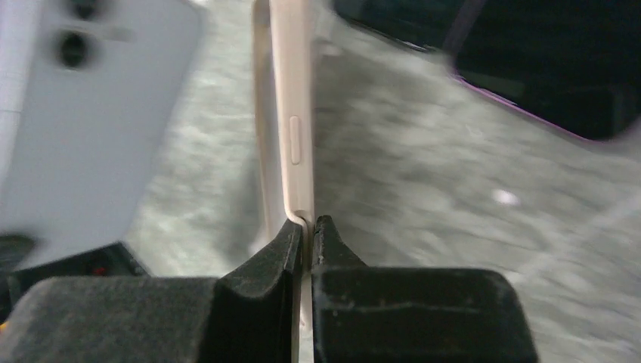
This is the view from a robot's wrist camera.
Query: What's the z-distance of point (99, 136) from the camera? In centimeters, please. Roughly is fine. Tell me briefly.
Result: I'd estimate 15 cm.
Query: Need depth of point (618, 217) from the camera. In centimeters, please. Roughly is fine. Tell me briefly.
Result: Somewhere near 12 cm.
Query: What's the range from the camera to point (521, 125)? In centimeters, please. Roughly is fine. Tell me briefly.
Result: It's about 13 cm away.
